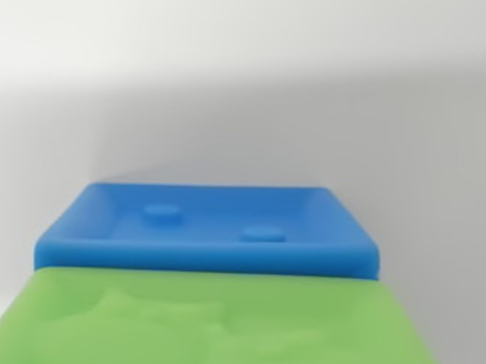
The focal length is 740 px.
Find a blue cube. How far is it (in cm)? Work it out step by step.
Position in the image: (154, 228)
Edge pixels: (54, 224), (366, 234)
Size in pixels = √((366 − 54)² + (234 − 224)²) = 312 px
Actual size ≈ 5.2 cm
Depth = focal length × actual size / size in pixels = 740 × 5.2 / 312 = 12.3 cm
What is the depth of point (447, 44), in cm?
15.4
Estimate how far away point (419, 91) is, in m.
0.16
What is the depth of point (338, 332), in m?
0.10
